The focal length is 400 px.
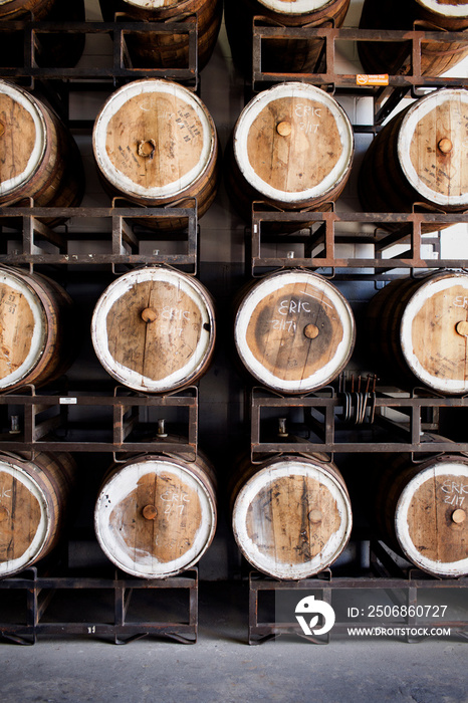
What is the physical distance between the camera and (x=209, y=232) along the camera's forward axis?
380cm

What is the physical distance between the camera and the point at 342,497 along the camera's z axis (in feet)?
9.16

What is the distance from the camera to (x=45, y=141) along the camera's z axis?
2.72 meters

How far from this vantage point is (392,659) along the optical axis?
2879 millimetres

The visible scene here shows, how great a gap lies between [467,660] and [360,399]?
80.8 inches

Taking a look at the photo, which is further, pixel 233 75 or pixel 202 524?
pixel 233 75

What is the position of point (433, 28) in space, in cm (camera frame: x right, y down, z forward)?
(149, -242, 297)

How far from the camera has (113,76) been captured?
9.28ft

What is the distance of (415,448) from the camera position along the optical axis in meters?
2.91

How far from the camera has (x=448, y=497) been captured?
2.82 m

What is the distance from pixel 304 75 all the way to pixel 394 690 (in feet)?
13.9

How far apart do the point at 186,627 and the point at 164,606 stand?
487 mm

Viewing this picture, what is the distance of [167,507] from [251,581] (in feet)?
2.79

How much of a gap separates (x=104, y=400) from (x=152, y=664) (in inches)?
74.2

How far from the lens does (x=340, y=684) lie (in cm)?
264

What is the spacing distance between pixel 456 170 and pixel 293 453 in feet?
7.68

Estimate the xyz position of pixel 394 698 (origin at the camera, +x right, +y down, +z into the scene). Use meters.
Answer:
(1.03, 2.22, 2.54)

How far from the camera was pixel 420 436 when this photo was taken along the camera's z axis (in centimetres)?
302

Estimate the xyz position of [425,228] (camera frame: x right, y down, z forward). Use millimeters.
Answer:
(1613, -1037, 3346)

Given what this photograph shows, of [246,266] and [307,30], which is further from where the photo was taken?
[246,266]
